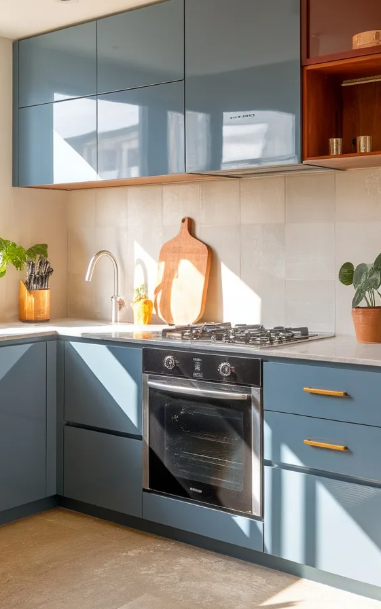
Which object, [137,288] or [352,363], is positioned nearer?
[352,363]

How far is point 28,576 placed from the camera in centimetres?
293

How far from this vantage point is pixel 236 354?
9.74 ft

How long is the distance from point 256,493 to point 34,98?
2.42 metres

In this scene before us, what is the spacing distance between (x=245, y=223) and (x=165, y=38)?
957 millimetres

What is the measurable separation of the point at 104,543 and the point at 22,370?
2.86 ft

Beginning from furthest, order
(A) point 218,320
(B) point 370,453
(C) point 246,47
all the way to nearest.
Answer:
(A) point 218,320, (C) point 246,47, (B) point 370,453

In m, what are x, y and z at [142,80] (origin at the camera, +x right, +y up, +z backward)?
(-0.23, 1.08, -3.52)

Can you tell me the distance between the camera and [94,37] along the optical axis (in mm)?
3708

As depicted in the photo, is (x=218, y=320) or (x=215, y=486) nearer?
(x=215, y=486)

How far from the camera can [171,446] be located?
3221 mm

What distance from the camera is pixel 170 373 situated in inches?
126

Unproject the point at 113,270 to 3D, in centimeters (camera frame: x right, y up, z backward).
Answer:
(-44, 19, -420)

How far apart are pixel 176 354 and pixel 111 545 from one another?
885mm

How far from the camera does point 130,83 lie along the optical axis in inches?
141

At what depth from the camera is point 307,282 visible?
346 centimetres

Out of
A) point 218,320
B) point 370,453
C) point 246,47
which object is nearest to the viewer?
point 370,453

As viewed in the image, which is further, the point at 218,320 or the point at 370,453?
the point at 218,320

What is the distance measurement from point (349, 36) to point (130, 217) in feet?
5.49

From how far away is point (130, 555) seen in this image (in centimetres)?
313

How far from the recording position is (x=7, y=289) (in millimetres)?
4168

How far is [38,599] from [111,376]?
3.40 feet

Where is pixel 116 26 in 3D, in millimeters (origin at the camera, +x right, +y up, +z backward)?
(-367, 1378, -3613)
